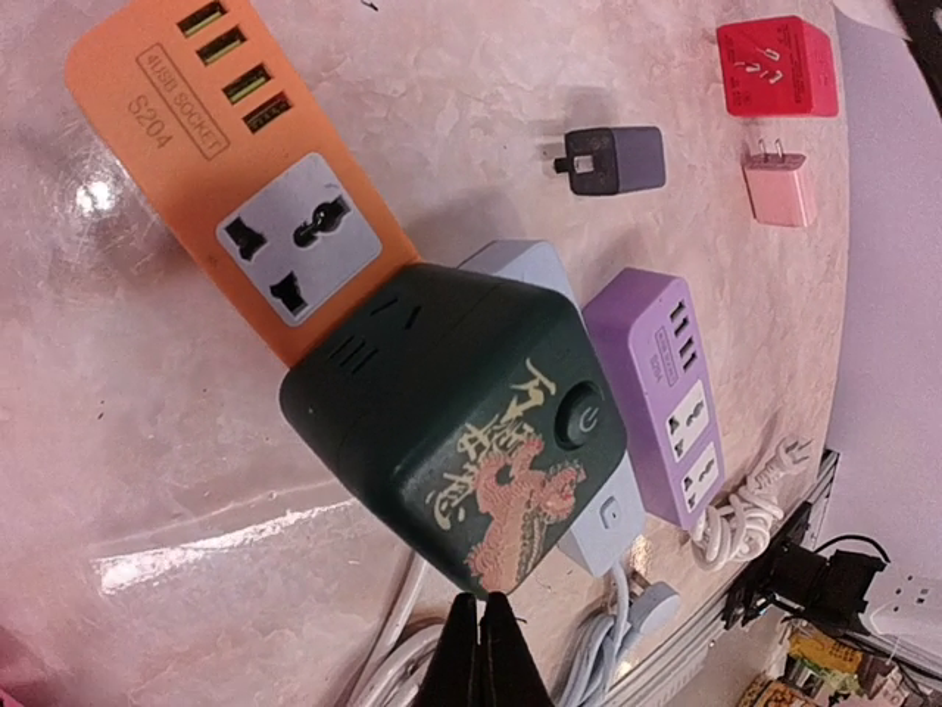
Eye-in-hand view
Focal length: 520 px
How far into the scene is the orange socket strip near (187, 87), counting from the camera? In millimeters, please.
~100 millimeters
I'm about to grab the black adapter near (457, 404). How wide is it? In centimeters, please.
~7.3 centimeters
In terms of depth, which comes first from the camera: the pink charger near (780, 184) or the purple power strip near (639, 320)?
the purple power strip
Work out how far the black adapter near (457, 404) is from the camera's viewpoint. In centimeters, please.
~9.1 centimeters
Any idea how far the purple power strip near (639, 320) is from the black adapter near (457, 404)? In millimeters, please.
~142 millimeters
